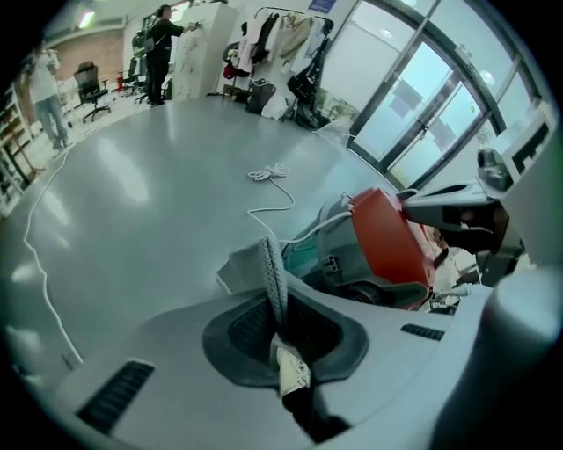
distance from camera to point (232, 184) (m): 0.6
camera-to-point (215, 266) distance (m): 0.4
point (362, 183)/point (308, 117) farther from lens: point (308, 117)
